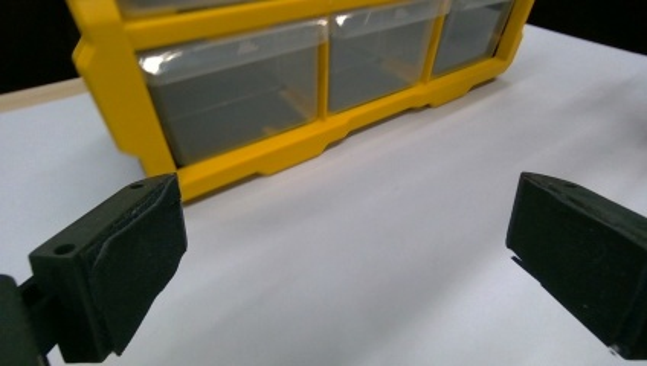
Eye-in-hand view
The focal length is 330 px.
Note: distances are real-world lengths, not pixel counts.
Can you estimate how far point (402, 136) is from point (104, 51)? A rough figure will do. They're about 23 centimeters apart.
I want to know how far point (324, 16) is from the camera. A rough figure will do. Approximately 21 centimeters.
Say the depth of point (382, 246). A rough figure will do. I'd say 21 centimeters.
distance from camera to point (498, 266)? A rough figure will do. About 20 centimeters.
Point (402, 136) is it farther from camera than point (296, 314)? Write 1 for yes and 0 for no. 1
